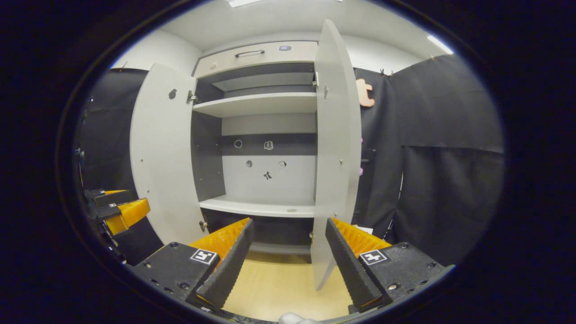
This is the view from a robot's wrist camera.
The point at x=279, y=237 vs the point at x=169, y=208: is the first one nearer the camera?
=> no
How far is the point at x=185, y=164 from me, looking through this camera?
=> 17.5 in
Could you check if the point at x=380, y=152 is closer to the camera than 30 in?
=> no
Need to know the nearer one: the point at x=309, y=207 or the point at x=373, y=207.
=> the point at x=309, y=207
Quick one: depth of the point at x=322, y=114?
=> 13.7 in
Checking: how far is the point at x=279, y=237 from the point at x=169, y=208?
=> 21.2 in
